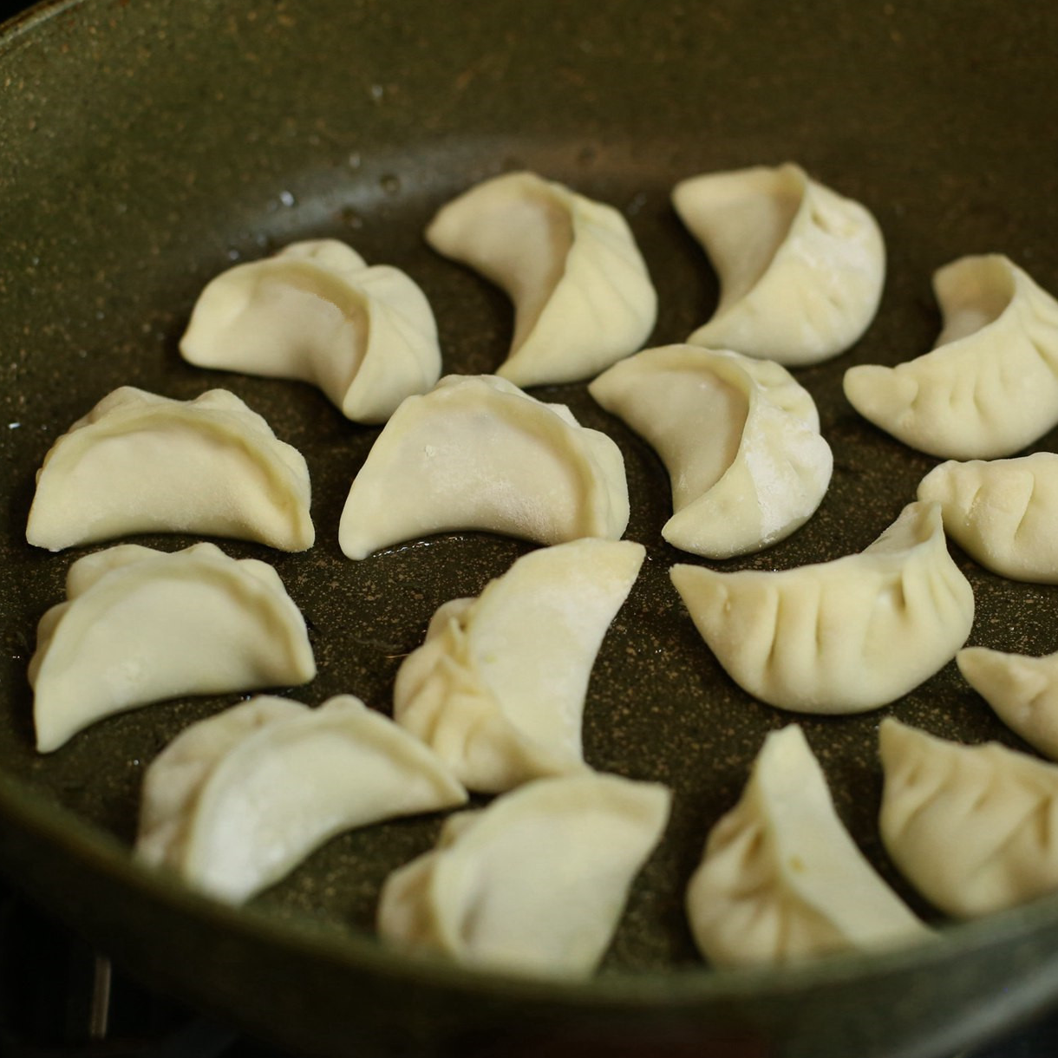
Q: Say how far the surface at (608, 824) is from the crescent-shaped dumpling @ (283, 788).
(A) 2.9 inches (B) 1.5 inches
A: (A)
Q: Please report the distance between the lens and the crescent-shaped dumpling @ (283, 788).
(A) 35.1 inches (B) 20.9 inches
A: (B)
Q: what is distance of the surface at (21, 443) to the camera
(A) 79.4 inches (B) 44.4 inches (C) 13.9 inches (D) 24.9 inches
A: (D)
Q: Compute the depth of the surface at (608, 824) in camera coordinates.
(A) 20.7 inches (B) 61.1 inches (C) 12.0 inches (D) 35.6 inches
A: (A)
